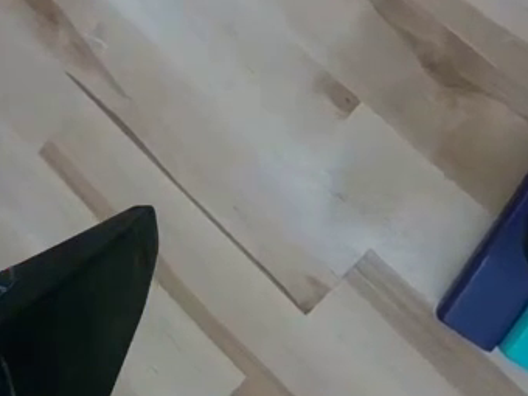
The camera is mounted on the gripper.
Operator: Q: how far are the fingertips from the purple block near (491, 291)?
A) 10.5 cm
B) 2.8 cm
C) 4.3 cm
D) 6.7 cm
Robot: A)
